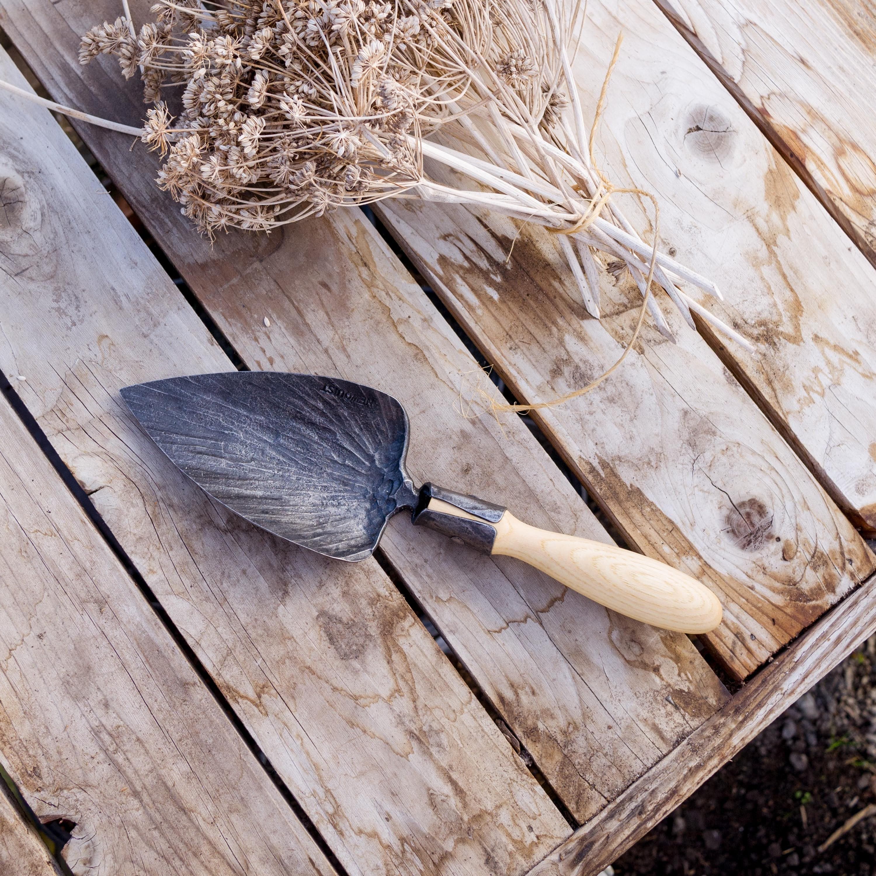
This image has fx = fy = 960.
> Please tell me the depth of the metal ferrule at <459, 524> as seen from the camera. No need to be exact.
450 mm
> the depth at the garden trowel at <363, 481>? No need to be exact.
466 mm
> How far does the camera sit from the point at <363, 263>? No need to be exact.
488 mm
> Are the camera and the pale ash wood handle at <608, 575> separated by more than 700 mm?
no
